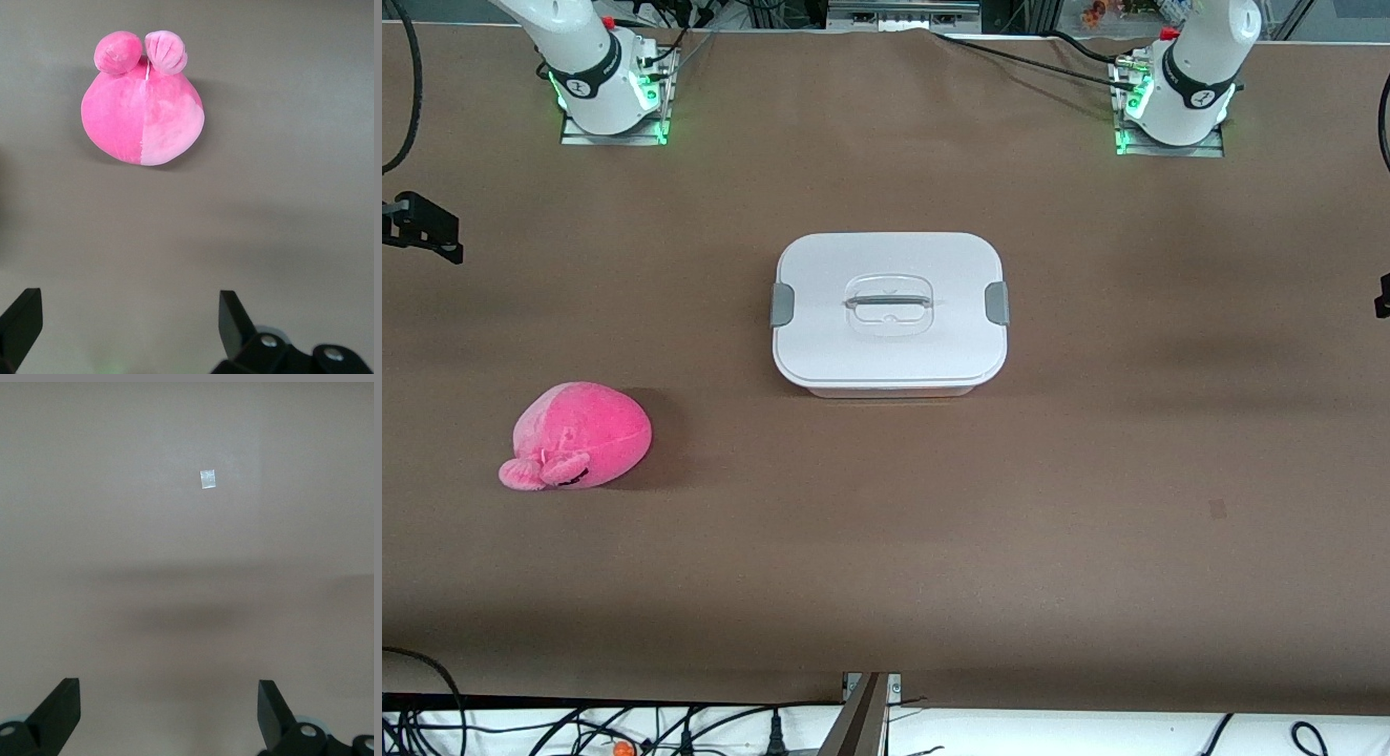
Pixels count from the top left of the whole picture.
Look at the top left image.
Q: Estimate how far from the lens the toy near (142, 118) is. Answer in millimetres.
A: 394 millimetres.
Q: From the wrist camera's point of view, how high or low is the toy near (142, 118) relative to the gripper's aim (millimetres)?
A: Up 124 millimetres.
